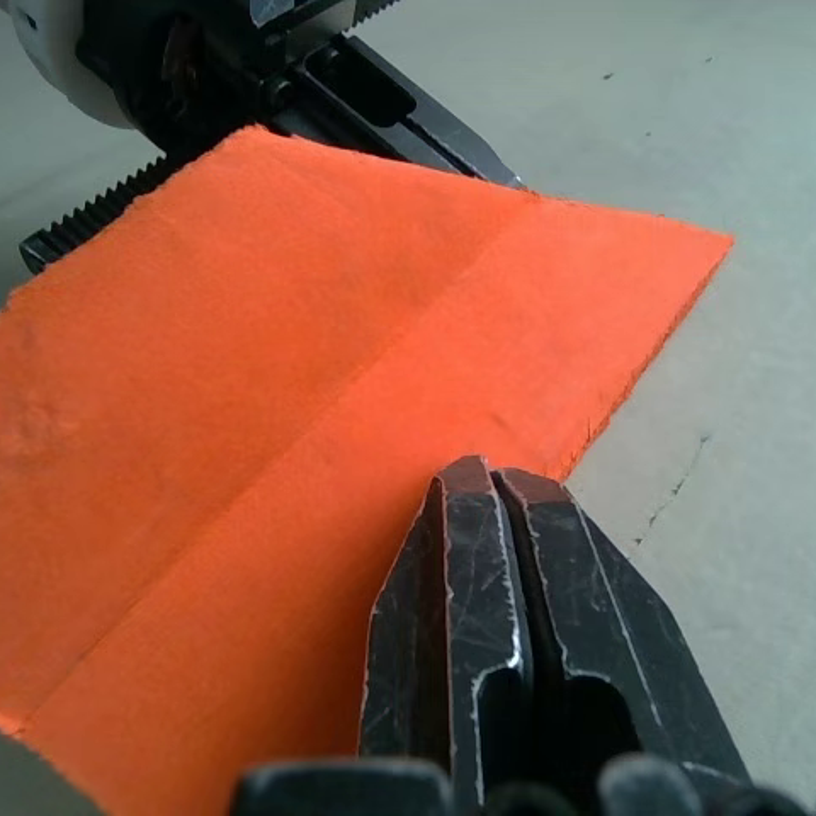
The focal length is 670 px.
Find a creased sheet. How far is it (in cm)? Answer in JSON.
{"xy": [294, 373], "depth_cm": 12.4}
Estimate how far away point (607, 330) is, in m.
0.119
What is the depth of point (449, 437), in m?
0.109
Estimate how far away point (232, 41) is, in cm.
13.3
